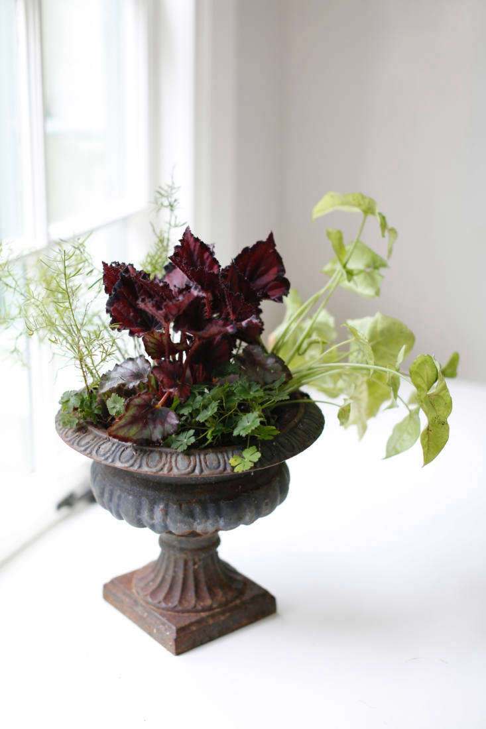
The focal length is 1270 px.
Comparing the syngonium leaf at 380,354 with the planter lip at 195,458, the nearer to the camera is the planter lip.
Comparing the urn pedestal base at 189,594 with pixel 33,498, the nearer to the camera is the urn pedestal base at 189,594.
Comparing pixel 431,484 with pixel 404,614, the nearer to the camera is pixel 404,614.
The distance from the camera to the square plinth base at 187,622 is 1.31 m.
Looking through the camera, pixel 134,286 is about 1.21 m away.
